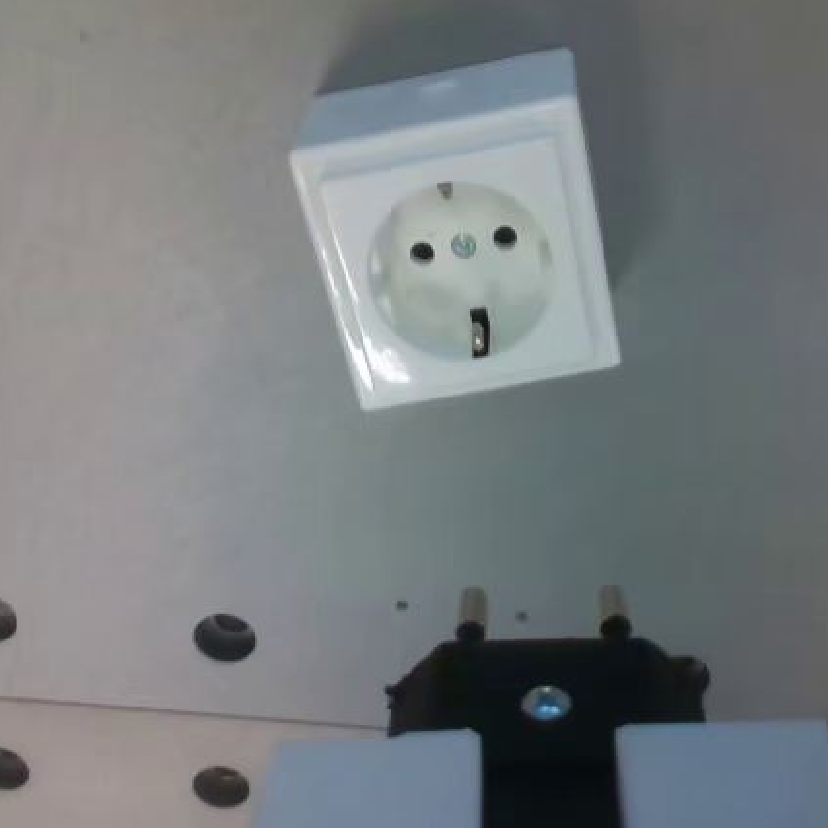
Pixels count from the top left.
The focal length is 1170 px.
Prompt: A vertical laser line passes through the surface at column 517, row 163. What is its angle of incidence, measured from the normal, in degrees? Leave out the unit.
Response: 14

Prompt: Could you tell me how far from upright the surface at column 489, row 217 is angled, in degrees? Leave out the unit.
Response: 61

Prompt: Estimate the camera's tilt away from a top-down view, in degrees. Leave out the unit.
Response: 28

